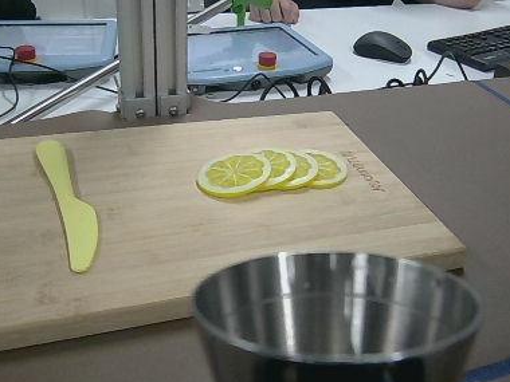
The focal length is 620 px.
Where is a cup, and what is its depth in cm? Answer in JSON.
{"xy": [342, 381], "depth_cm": 15.8}
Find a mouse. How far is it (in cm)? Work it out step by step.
Location: (377, 46)
Edges: (356, 41), (411, 50)
Apparent size = √((411 − 356)² + (50 − 41)²) = 56 px
Real size ≈ 10.0 cm
Distance = focal length × real size ÷ apparent size = 620 × 10.0 ÷ 56 = 110.7 cm
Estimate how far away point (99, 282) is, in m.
0.379
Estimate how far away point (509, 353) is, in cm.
37.4
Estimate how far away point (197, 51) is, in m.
1.023
